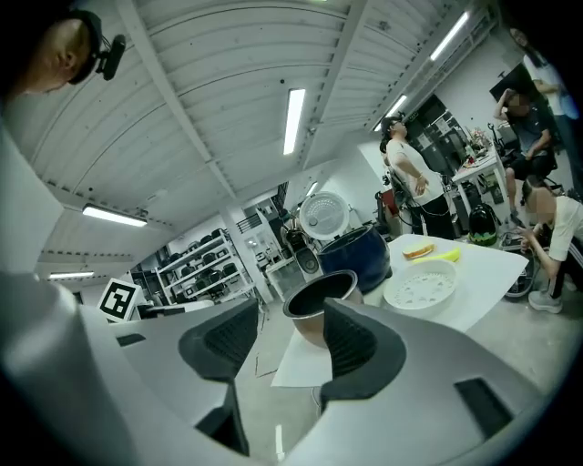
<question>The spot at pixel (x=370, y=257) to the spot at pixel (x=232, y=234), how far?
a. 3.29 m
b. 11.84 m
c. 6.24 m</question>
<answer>a.</answer>
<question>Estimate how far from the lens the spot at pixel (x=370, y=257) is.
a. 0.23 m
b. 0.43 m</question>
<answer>b.</answer>
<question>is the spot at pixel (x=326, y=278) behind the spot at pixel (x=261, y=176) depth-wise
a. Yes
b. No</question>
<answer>b.</answer>
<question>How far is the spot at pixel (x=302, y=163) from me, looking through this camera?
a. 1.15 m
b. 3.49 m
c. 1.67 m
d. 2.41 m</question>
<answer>b.</answer>
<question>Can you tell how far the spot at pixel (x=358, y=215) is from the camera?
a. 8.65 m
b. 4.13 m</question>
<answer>b.</answer>
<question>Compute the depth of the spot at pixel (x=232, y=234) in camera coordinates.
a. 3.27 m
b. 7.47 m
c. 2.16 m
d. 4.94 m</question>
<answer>a.</answer>
